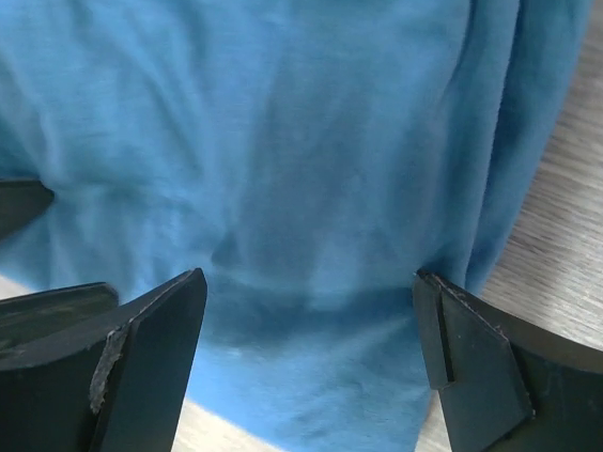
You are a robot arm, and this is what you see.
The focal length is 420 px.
Which of these two is further from the camera: the spot at pixel [418, 404], the spot at pixel [154, 332]?
Answer: The spot at pixel [418, 404]
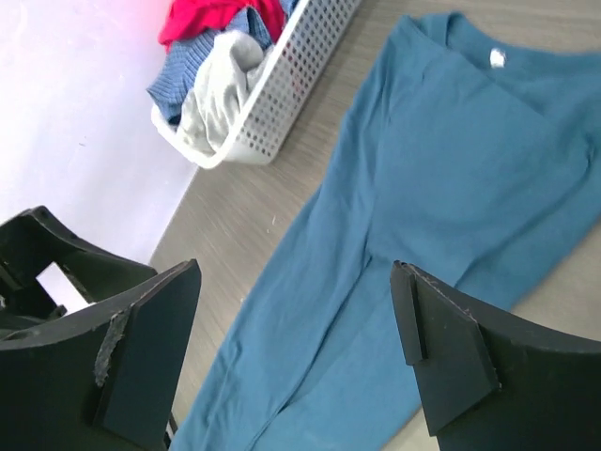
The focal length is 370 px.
Which of these two is further from the camera: the spot at pixel [470, 103], the spot at pixel [463, 337]?
Answer: The spot at pixel [470, 103]
